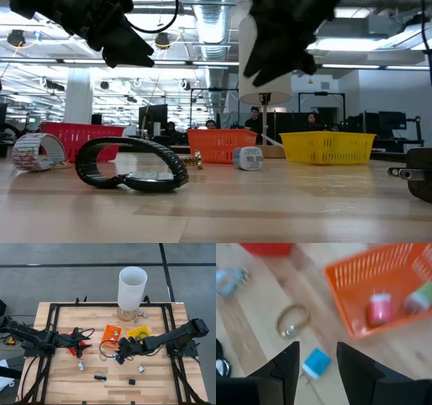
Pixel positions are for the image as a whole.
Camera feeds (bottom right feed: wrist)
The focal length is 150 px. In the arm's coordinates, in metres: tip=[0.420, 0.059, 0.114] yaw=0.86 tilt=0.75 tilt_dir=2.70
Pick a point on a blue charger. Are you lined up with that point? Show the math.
Blue charger: at (315, 363)
Where the gripper would land, going straight down: (330, 361)
Error right in the picture ≈ -0.020 m
Error up in the picture ≈ -0.001 m
Picture right, in the arm's axes = (cos(yaw), sin(yaw)) = (cos(0.86), sin(0.86)) = (0.652, 0.758)
Picture up, in the arm's axes = (-sin(yaw), cos(yaw)) = (-0.758, 0.652)
Move = error right × picture right + error up × picture up = -0.020 × (0.652, 0.758) + (-0.001) × (-0.758, 0.652) = (-0.012, -0.016) m
New position = tip + move = (0.420, 0.059) + (-0.012, -0.016) = (0.408, 0.043) m
Length of the move = √((-0.012)² + (-0.016)²) = 0.02000 m
Lined up (within 0.02 m)? 0.02000 ≥ 0.02, so no
